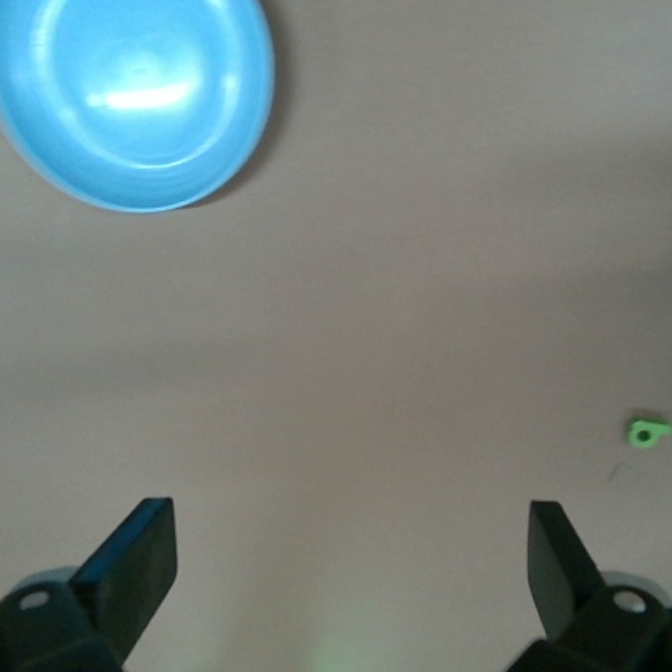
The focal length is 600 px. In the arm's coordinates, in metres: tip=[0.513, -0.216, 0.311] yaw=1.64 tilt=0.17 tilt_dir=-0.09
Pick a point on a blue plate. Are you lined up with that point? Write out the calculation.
Blue plate: pixel (126, 67)
Where the gripper would land: (386, 283)
Error right in the image ≈ -0.183 m
Error up in the image ≈ 0.162 m
Image right, in the arm's axes = (cos(yaw), sin(yaw)) = (cos(1.64), sin(1.64)) = (-0.069, 0.998)
Image up, in the arm's axes = (-sin(yaw), cos(yaw)) = (-0.998, -0.069)
Move = error right × image right + error up × image up = -0.183 × (-0.069, 0.998) + 0.162 × (-0.998, -0.069) = (-0.149, -0.194) m
New position = tip + move = (0.513, -0.216) + (-0.149, -0.194) = (0.364, -0.410) m
Length of the move = √((-0.149)² + (-0.194)²) = 0.245 m
Lined up (within 0.02 m)? 0.245 ≥ 0.02, so no
